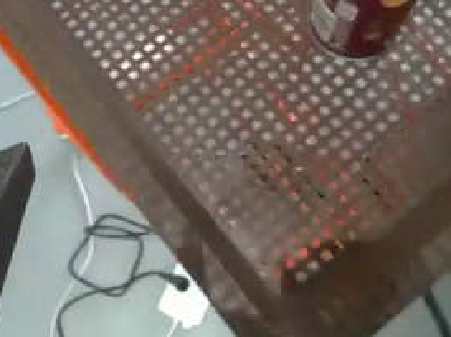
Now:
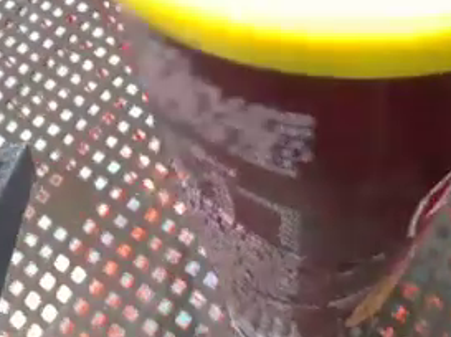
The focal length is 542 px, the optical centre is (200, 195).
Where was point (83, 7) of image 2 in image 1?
out of view
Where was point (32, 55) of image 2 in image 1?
out of view
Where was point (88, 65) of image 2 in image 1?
out of view
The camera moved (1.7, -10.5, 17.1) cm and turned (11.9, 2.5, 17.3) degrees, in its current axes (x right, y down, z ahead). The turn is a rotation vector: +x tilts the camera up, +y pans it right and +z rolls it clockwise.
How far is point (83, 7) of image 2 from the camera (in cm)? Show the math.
Same point in image 1: out of view, so can't triangulate
Depth by eye ≈ 30.6 cm
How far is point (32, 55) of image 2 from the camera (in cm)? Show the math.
Same point in image 1: out of view, so can't triangulate
Depth by eye ≈ 29.8 cm
